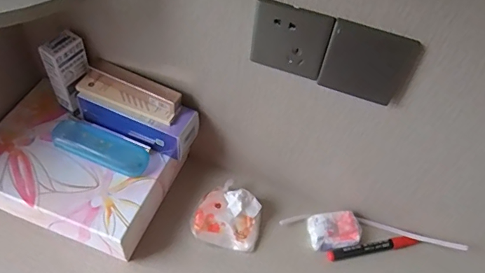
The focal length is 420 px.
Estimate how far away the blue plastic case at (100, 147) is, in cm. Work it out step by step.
Opposite edges: (54, 127), (147, 166)
Physical size parallel to the image plane ≈ 14.8 cm
Size in pixels = √((147 - 54)² + (166 - 127)²) = 101 px
Distance = focal length × physical size / size in pixels = 420 × 14.8 / 101 = 61.5 cm
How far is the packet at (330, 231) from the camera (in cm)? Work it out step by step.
Opposite edges: (308, 235), (359, 224)
Physical size parallel to the image plane ≈ 8.1 cm
Size in pixels = √((359 - 308)² + (235 - 224)²) = 52 px
Distance = focal length × physical size / size in pixels = 420 × 8.1 / 52 = 65.4 cm
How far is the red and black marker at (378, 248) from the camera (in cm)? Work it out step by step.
Opposite edges: (326, 256), (415, 239)
Physical size parallel to the image plane ≈ 13.7 cm
Size in pixels = √((415 - 326)² + (256 - 239)²) = 91 px
Distance = focal length × physical size / size in pixels = 420 × 13.7 / 91 = 63.2 cm
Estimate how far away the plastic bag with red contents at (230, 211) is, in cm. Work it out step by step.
Opposite edges: (193, 213), (258, 235)
Physical size parallel to the image plane ≈ 10.6 cm
Size in pixels = √((258 - 193)² + (235 - 213)²) = 69 px
Distance = focal length × physical size / size in pixels = 420 × 10.6 / 69 = 64.5 cm
